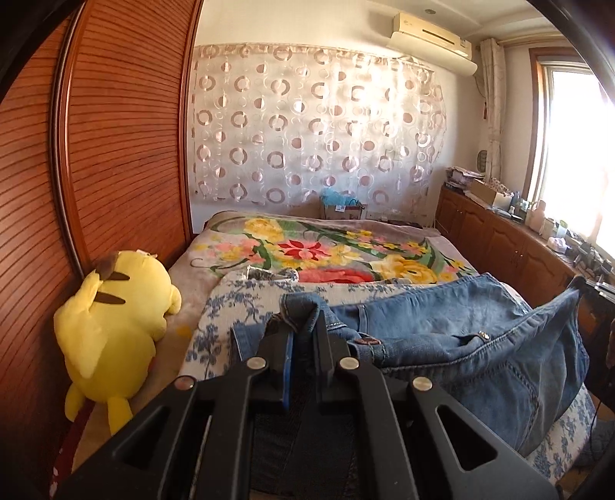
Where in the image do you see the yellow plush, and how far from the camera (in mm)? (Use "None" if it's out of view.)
(115, 327), 348 mm
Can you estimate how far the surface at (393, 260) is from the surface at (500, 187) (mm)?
1334
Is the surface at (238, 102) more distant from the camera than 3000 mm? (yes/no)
No
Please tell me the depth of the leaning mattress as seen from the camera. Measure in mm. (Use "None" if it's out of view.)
None
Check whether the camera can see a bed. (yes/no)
Yes
